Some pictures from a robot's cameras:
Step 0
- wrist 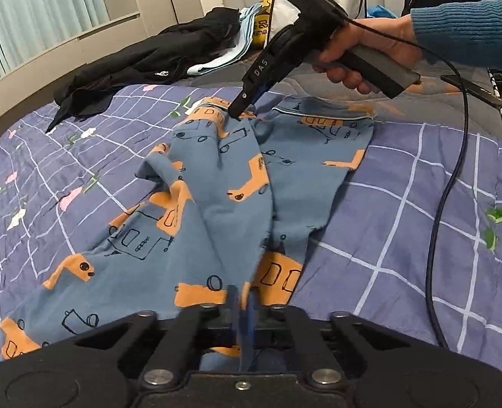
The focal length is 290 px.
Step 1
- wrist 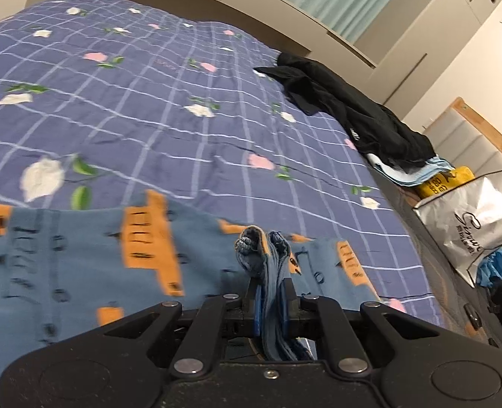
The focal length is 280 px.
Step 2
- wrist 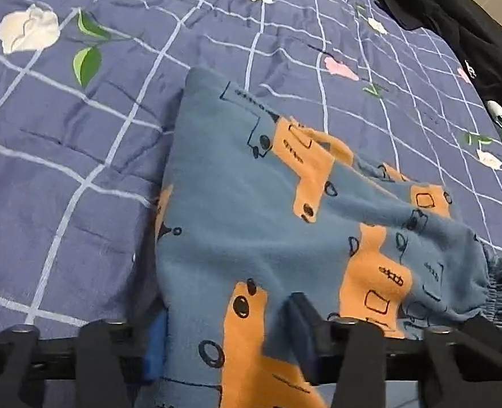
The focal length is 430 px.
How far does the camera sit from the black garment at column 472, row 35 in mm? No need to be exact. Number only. 833
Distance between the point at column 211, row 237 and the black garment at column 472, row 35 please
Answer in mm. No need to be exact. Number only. 940
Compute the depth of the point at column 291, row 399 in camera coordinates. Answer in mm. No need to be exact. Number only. 144
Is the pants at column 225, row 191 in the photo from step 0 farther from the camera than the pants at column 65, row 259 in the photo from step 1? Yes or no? yes
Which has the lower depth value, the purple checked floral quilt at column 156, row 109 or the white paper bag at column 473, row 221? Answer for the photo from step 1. purple checked floral quilt
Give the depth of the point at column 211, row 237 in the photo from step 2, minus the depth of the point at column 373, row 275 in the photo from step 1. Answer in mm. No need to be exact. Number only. -178
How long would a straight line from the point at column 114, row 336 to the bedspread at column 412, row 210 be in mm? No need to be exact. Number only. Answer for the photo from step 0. 210
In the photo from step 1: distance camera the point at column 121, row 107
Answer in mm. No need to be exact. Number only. 337
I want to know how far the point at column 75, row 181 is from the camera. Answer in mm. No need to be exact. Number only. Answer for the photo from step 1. 214
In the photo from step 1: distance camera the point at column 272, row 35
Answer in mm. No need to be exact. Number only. 1569
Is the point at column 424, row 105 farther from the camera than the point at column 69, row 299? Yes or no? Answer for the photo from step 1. yes
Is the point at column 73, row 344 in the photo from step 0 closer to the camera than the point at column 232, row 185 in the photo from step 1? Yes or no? yes
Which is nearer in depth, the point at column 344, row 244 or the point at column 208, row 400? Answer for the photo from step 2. point at column 208, row 400
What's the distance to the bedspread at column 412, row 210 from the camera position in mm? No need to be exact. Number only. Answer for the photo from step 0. 196
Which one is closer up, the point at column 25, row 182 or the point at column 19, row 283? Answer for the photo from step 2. point at column 19, row 283
